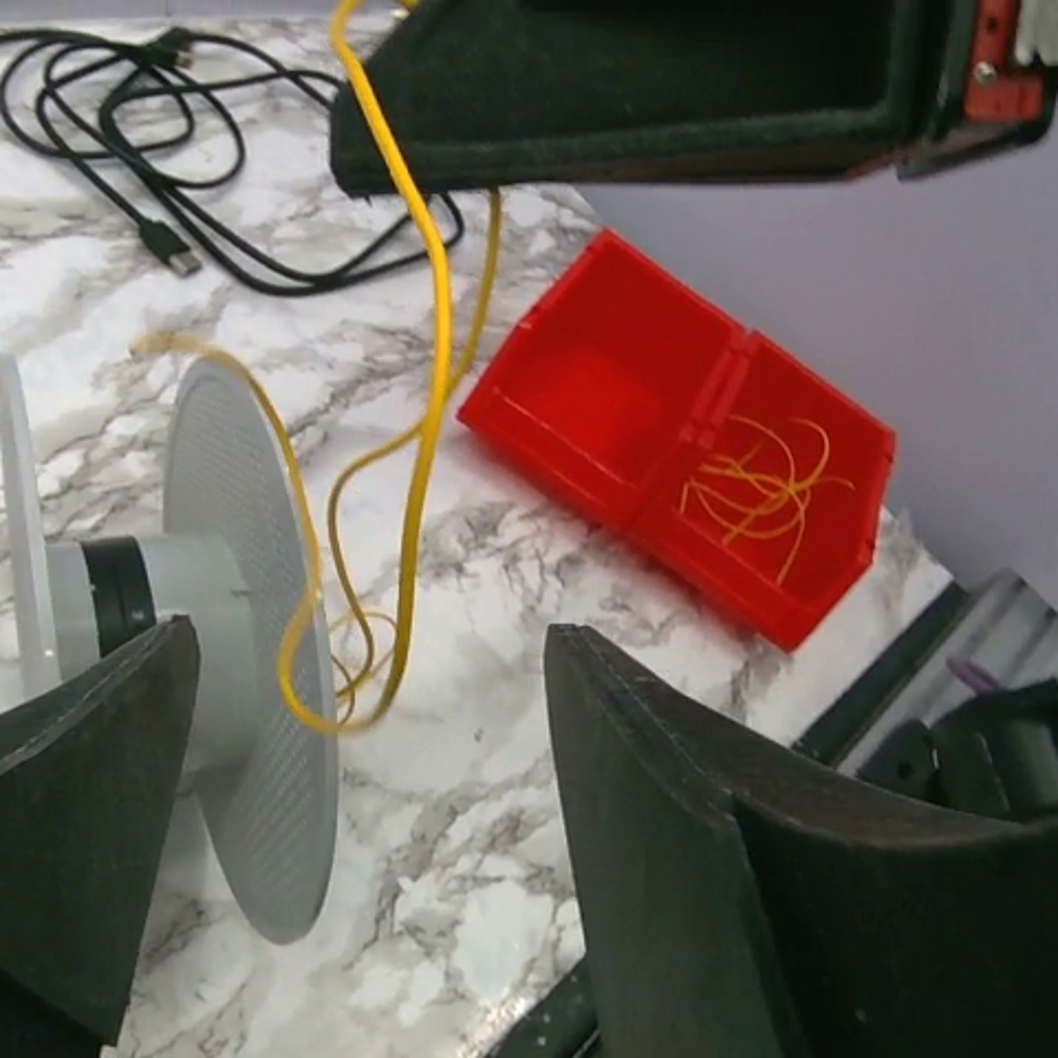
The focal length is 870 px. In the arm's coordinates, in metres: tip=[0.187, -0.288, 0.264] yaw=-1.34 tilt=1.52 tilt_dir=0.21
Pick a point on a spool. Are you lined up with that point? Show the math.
Spool: at (228, 563)
Going straight down, the gripper lands at: (182, 948)
Gap right in the image ≈ -0.017 m, after correcting for the viewing angle (in raw pixels, the point is right of the landing spot)
Gap up in the image ≈ 0.087 m
Image right, in the arm's axes = (cos(yaw), sin(yaw)) = (cos(-1.34), sin(-1.34)) = (0.229, -0.973)
Image up, in the arm's axes = (-sin(yaw), cos(yaw)) = (0.973, 0.229)
Move = gap right × image right + gap up × image up = -0.017 × (0.229, -0.973) + 0.087 × (0.973, 0.229) = (0.081, 0.036) m
New position = tip + move = (0.187, -0.288) + (0.081, 0.036) = (0.268, -0.252) m
Distance to move = √(0.081² + 0.036²) = 0.089 m
Lined up (within 0.02 m)? 0.089 ≥ 0.02, so no
